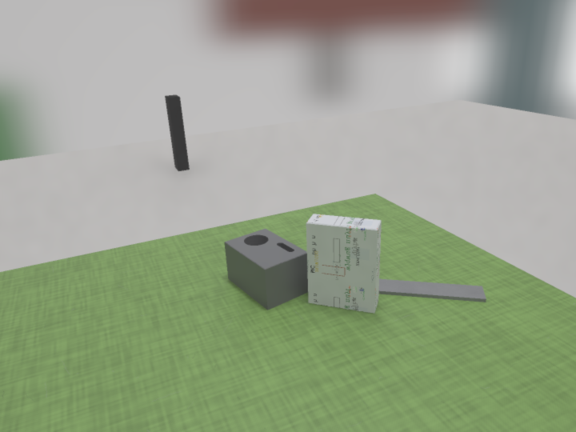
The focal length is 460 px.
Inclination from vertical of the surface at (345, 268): 0°
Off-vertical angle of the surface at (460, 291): 90°
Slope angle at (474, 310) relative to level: 0°
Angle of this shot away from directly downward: 67°
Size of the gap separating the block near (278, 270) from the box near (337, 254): 0.4 cm
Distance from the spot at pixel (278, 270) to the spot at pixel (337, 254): 5.2 cm
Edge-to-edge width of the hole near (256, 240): 2.3 cm
